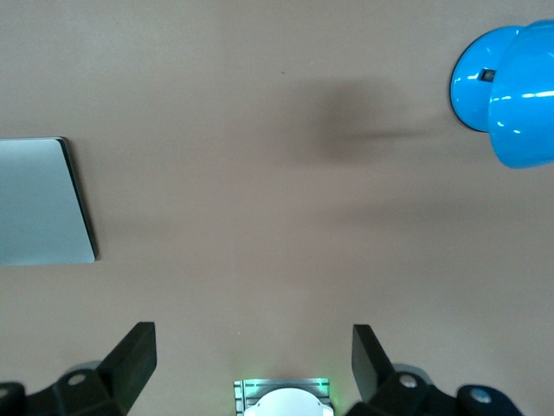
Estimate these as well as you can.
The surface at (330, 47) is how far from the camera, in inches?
Roughly 18.1 inches from the viewpoint.
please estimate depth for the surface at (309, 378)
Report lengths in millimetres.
678 millimetres or so.
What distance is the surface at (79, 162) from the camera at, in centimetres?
51.1 centimetres or so.
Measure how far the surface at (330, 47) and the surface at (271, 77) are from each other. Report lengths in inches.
approx 3.6 inches
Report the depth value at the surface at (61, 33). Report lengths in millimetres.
That's 448 millimetres.
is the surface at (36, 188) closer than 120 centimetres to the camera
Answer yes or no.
yes
